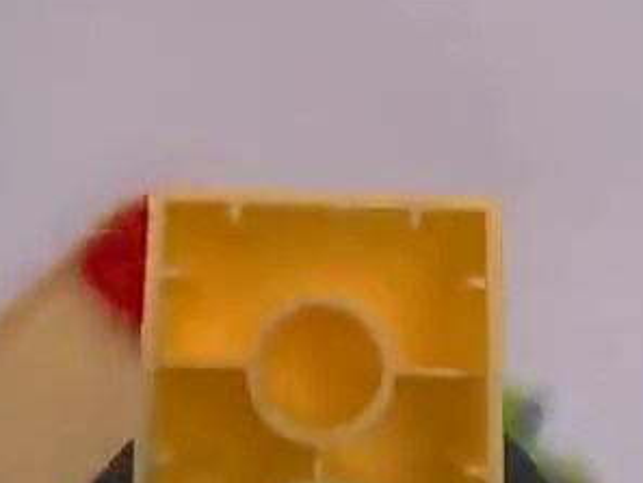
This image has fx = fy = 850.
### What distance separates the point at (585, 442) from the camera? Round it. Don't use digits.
Twenty-six centimetres.

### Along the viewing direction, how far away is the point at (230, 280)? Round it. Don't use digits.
Eight centimetres.

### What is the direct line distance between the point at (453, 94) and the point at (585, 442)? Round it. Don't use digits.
Twelve centimetres.

